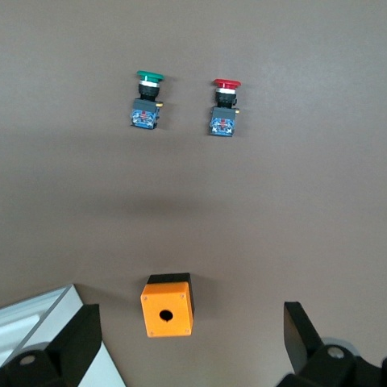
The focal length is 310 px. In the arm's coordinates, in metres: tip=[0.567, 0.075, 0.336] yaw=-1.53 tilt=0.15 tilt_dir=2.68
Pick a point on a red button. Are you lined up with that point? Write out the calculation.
Red button: at (224, 109)
Where the gripper would land: (219, 179)
Error right in the image: about 0.009 m
Error up in the image: about 0.107 m
Image right, in the arm's axes = (cos(yaw), sin(yaw)) = (cos(-1.53), sin(-1.53)) = (0.041, -0.999)
Image up, in the arm's axes = (-sin(yaw), cos(yaw)) = (0.999, 0.041)
Move = error right * image right + error up * image up = 0.009 * (0.041, -0.999) + 0.107 * (0.999, 0.041) = (0.107, -0.005) m
New position = tip + move = (0.567, 0.075) + (0.107, -0.005) = (0.674, 0.070) m
Distance to move = sqrt(0.107^2 + (-0.005)^2) = 0.107 m
Lined up (within 0.02 m)? 0.107 >= 0.02, so no
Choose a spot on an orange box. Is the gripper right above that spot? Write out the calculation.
Orange box: at (168, 305)
Where the gripper would land: (219, 179)
Error right in the image: about -0.080 m
Error up in the image: about -0.189 m
Image right, in the arm's axes = (cos(yaw), sin(yaw)) = (cos(-1.53), sin(-1.53)) = (0.041, -0.999)
Image up, in the arm's axes = (-sin(yaw), cos(yaw)) = (0.999, 0.041)
Move = error right * image right + error up * image up = -0.080 * (0.041, -0.999) + (-0.189) * (0.999, 0.041) = (-0.192, 0.072) m
New position = tip + move = (0.567, 0.075) + (-0.192, 0.072) = (0.375, 0.147) m
Distance to move = sqrt((-0.192)^2 + 0.072^2) = 0.205 m
Lined up (within 0.02 m)? 0.205 >= 0.02, so no
